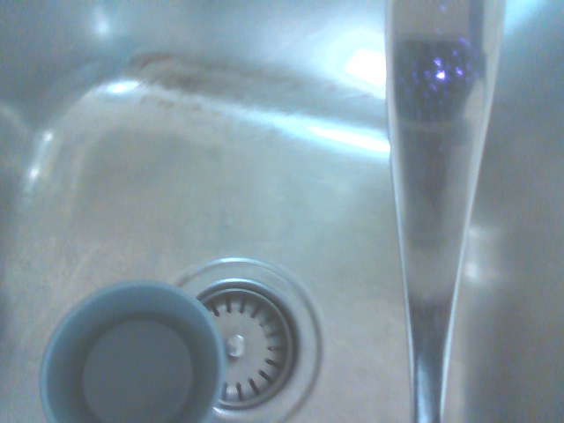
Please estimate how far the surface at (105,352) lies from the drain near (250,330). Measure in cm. 10.7 cm
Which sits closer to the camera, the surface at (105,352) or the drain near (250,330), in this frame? the surface at (105,352)
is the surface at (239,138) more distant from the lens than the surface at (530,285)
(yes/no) yes
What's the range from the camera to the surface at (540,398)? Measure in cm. 34.6 cm
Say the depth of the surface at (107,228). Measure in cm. 39.3 cm
